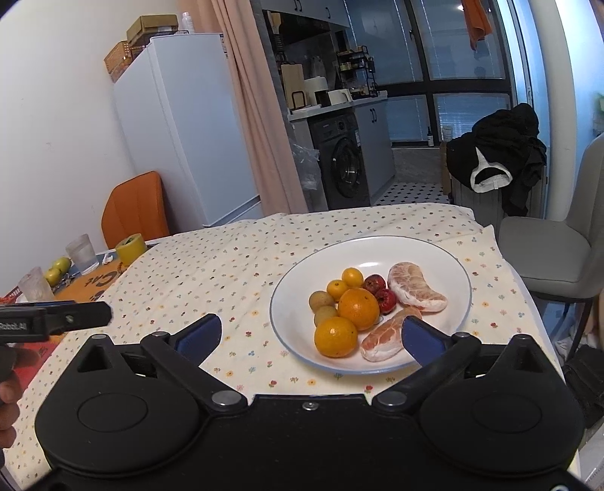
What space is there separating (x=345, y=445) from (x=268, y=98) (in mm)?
1404

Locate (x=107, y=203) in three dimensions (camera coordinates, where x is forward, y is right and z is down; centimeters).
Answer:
(115.6, -104.5, -23.7)

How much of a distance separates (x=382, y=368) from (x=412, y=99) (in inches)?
108.83

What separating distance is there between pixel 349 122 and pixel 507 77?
152.5 centimetres

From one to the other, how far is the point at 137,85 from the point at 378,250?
1.233 m

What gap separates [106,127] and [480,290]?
64.31 inches

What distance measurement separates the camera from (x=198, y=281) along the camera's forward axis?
437mm

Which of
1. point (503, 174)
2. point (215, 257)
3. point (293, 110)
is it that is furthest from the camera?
point (293, 110)

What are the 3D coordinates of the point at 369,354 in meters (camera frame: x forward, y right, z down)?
(0.229, 0.050, 0.090)

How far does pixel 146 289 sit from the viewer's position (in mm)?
456

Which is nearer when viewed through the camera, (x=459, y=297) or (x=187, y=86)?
(x=459, y=297)

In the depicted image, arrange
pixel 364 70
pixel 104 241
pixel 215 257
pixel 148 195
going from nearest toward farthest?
1. pixel 215 257
2. pixel 148 195
3. pixel 104 241
4. pixel 364 70

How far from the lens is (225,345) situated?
0.298 meters

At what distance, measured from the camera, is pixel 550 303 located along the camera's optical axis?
3.308 ft

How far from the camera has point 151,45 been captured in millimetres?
745

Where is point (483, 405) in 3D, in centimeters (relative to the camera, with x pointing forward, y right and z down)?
(4.7, 3.8, 3.4)

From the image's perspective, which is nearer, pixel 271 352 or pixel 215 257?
pixel 271 352

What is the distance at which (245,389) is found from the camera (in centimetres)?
24.0

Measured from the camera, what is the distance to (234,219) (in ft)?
4.033

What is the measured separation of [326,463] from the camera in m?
0.039

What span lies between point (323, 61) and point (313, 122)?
133.9cm

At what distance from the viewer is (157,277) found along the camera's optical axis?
1.605 ft

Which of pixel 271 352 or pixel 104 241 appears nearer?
pixel 271 352
